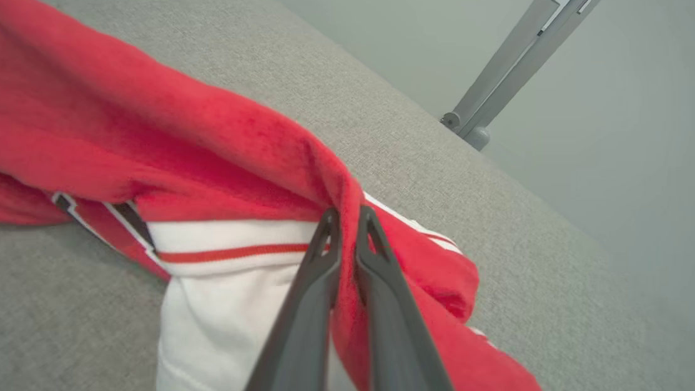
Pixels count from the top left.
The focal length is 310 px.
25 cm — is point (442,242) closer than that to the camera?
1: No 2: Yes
2
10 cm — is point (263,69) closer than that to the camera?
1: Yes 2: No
2
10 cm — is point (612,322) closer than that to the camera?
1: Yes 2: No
2
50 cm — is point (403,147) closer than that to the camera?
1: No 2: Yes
2
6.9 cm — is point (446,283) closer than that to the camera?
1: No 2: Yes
1
